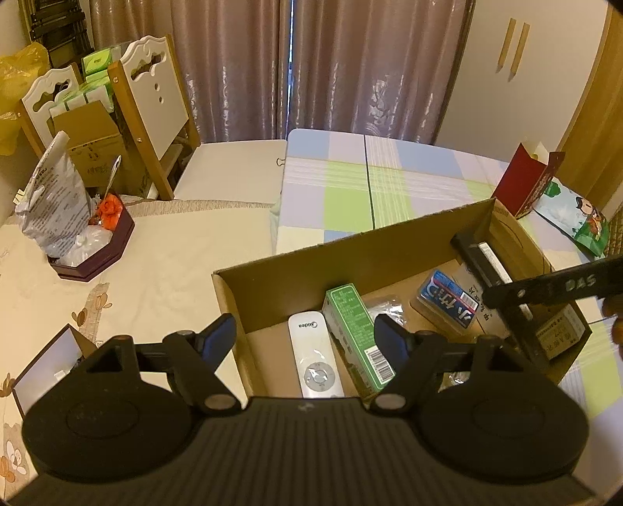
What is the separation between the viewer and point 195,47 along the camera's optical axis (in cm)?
107.0

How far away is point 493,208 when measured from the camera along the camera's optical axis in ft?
1.01

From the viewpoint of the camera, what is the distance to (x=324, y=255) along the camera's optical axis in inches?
9.86

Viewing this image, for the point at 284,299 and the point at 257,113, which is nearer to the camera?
the point at 284,299

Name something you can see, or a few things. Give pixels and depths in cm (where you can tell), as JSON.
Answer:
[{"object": "green carton", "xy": [356, 335], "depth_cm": 26.5}, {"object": "blue packet", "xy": [446, 304], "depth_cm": 31.8}, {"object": "white Midea remote", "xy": [315, 358], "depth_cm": 28.7}, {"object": "red paper bag", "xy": [530, 187], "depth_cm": 39.8}, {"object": "dark tray", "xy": [97, 249], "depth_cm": 62.6}, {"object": "cartoon packet", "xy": [576, 214]}]

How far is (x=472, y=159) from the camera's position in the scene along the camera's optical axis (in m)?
0.59

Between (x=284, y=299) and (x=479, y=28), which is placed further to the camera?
(x=479, y=28)

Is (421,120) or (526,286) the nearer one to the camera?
(526,286)

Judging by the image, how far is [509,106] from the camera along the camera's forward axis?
0.79 metres

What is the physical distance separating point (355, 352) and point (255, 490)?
0.24 m

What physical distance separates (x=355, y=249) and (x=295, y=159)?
31.0 cm

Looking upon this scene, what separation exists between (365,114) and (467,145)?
1.879 feet

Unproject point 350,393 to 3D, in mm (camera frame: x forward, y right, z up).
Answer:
(280, 48, -155)

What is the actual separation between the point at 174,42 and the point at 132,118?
72.5cm

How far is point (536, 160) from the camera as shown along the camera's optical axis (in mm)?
367

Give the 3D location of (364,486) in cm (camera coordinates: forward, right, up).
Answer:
(3.6, 1.0, -4.1)

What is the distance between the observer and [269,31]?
1.06 metres

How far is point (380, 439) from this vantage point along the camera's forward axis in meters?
0.05
